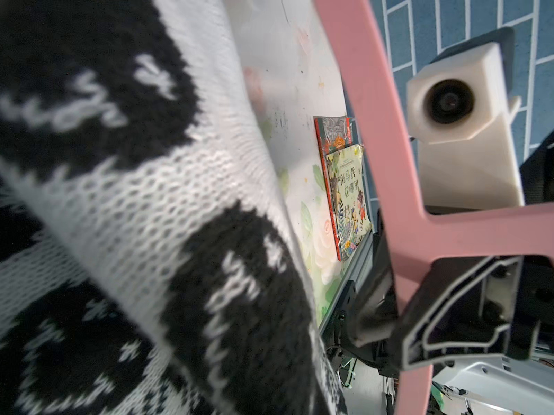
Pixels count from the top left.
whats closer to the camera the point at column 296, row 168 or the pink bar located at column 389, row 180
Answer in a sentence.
Comparing the point at column 296, row 168 with the pink bar located at column 389, row 180, the nearer to the camera is the pink bar located at column 389, row 180.
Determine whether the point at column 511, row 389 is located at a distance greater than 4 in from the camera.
Yep.
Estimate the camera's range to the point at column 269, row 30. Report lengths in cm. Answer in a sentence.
The depth of the point at column 269, row 30 is 27.2 cm.
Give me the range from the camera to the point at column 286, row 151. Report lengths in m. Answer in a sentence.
The point at column 286, row 151 is at a depth of 0.287 m.
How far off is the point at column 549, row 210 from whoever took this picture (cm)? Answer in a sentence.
In this image, the depth of the point at column 549, row 210 is roughly 7.5 cm.
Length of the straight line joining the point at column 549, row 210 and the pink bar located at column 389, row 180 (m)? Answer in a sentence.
Measured point to point, the point at column 549, row 210 and the pink bar located at column 389, row 180 are 0.054 m apart.
